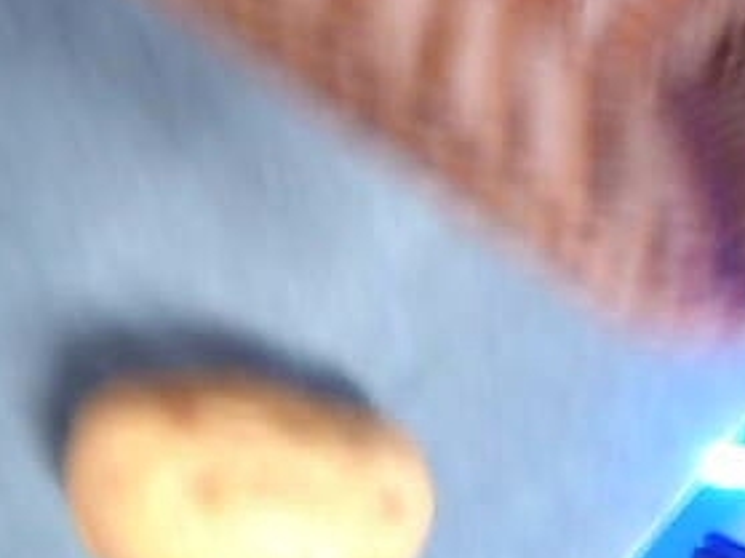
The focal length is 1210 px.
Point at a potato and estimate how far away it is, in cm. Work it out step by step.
Pixel: (246, 497)
Endpoints: (60, 439), (422, 545)
Size in pixels = sqrt((422 - 60)^2 + (545 - 439)^2) = 377 px
Real size ≈ 9.5 cm
Depth = focal length * real size / size in pixels = 1210 * 9.5 / 377 = 30.5 cm
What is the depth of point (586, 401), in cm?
35.0
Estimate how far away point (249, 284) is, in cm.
33.6
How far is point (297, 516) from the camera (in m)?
0.290
